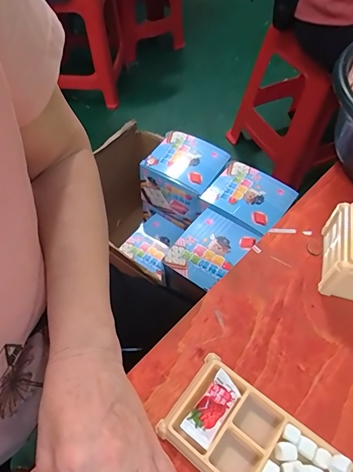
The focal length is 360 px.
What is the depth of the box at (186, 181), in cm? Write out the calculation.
Edge pixels: (197, 137), (156, 212)
True size ≈ 21.2 cm
Apparent size = √((197 - 156)² + (212 - 137)²) = 85 px
Distance = focal length · true size / apparent size = 360 · 21.2 / 85 = 89.8 cm
